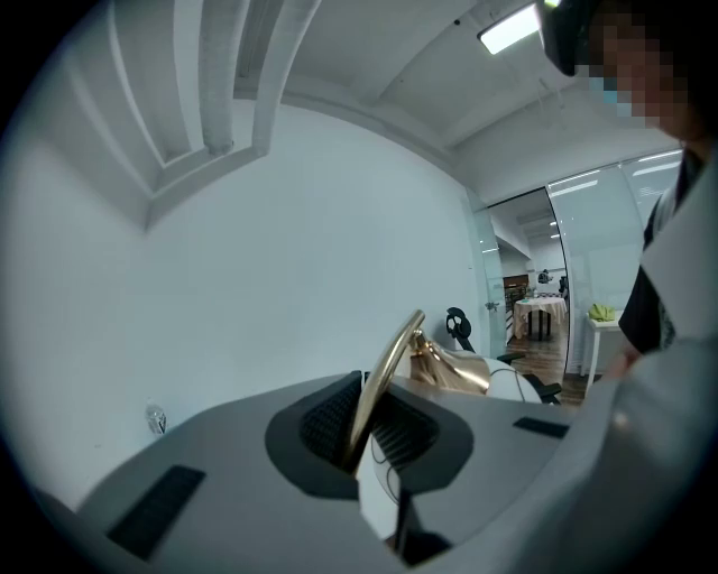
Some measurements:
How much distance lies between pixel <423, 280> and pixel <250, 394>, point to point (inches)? roughly 45.1in
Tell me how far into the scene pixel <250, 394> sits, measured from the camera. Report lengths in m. About 0.549m.
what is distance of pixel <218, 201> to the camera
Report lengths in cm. That's 54.0cm.
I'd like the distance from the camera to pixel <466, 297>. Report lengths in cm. Depth: 142.7cm.
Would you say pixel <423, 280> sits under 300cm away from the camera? Yes
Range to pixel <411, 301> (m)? 1.034m.
